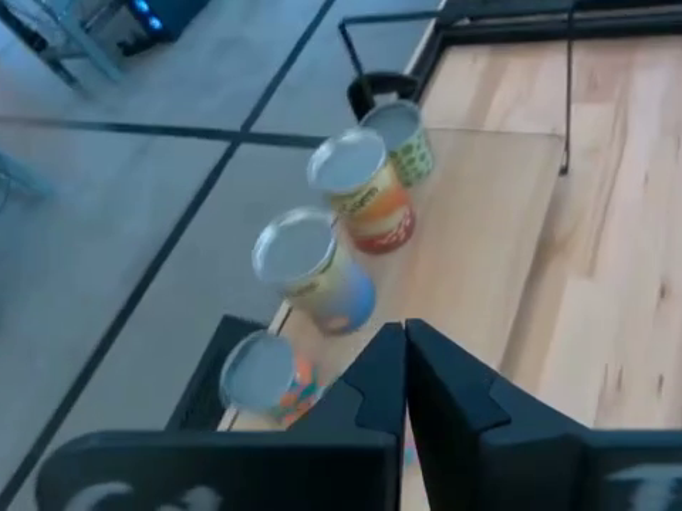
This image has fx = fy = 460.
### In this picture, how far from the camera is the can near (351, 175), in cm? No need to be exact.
Estimated at 36 cm.

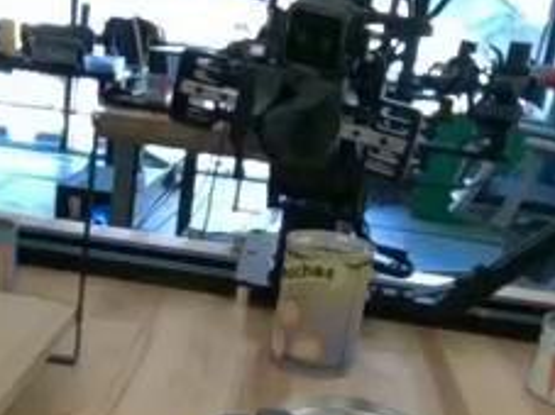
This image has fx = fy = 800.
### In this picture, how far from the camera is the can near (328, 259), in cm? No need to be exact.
Estimated at 57 cm.

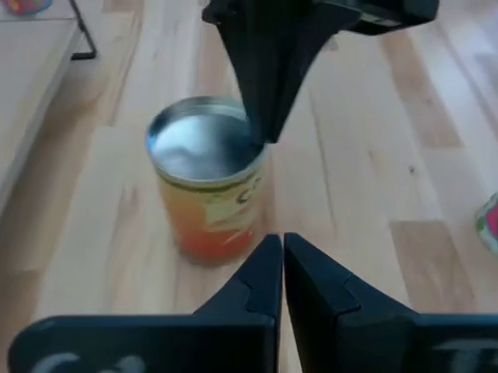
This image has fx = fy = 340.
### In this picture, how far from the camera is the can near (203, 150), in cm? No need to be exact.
Estimated at 18 cm.

